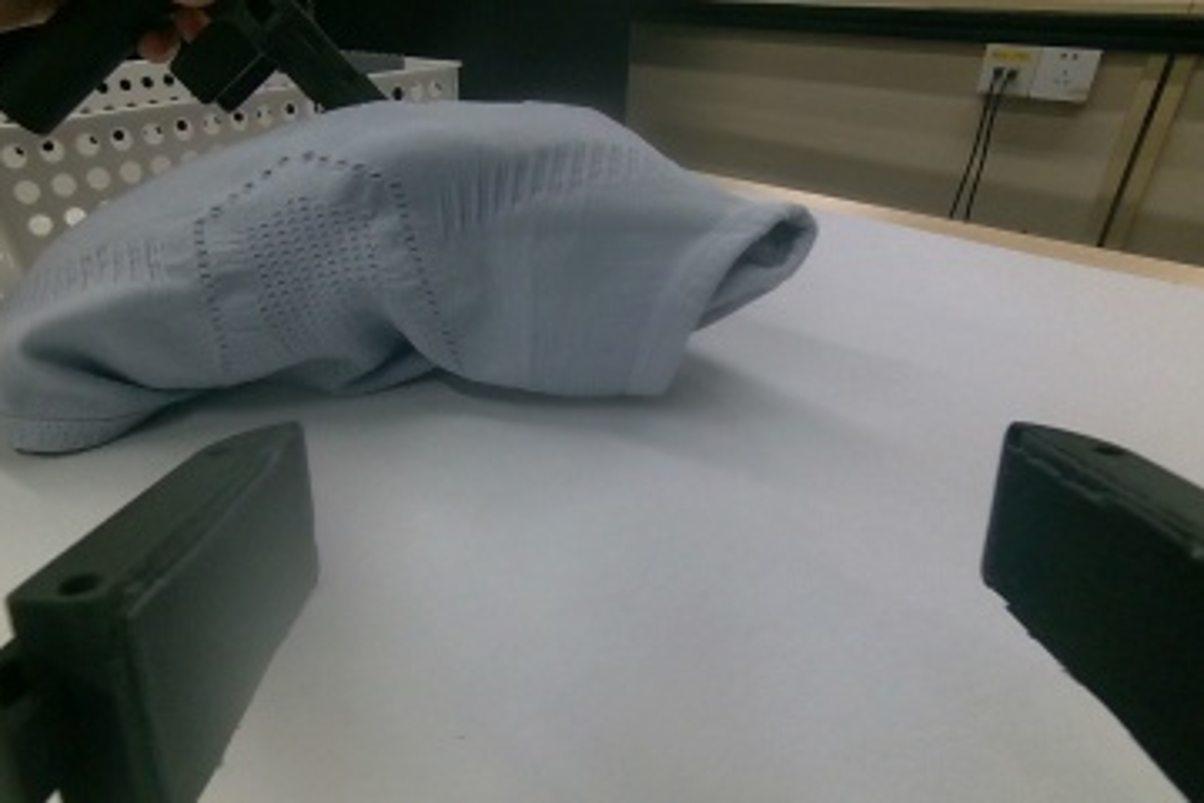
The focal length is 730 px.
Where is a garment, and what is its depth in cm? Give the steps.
Position in the image: (379, 265)
Endpoints: (4, 299), (809, 220)
Size in pixels = √((809 - 4)² + (299 - 220)²) = 809 px
Actual size ≈ 28.3 cm
Depth = focal length · actual size / size in pixels = 730 · 28.3 / 809 = 25.5 cm
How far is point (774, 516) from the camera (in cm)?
21.9
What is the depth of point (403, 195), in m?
0.240
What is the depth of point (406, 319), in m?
0.255
